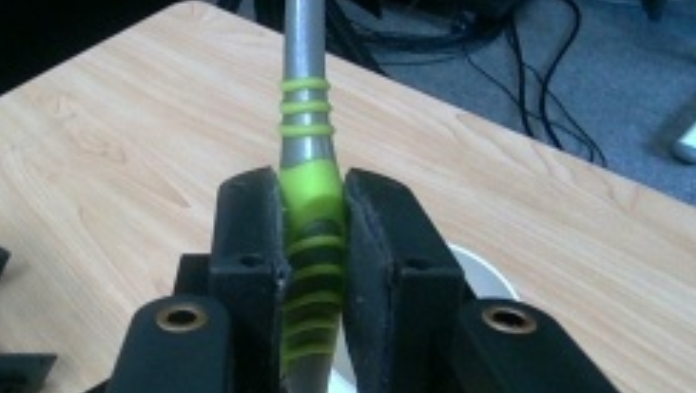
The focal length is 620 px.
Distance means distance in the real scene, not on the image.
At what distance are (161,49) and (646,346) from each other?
1.428ft

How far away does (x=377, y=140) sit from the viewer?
449 millimetres

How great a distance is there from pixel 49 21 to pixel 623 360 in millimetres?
1048

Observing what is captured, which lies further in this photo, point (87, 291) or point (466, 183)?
point (466, 183)

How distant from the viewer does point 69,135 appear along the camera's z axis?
460 mm

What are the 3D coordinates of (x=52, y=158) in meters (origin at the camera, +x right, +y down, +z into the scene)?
(-0.223, -0.029, 0.442)

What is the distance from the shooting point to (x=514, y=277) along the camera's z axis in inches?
14.32

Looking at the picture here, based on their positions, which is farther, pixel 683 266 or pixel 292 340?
pixel 683 266

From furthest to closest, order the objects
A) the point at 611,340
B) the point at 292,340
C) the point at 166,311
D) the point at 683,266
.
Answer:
the point at 683,266, the point at 611,340, the point at 292,340, the point at 166,311

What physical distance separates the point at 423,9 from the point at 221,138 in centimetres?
146.9

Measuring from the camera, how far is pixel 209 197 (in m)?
0.409

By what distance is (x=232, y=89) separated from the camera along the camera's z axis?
0.499 metres

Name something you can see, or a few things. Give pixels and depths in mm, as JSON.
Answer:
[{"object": "toothbrush", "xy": [315, 240], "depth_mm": 97}]

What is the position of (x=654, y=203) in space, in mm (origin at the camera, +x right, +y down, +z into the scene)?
(181, 4, 405)

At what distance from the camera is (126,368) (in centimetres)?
6.1

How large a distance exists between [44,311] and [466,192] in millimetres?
271

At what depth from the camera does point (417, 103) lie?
1.571ft

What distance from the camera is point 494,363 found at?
0.222 ft
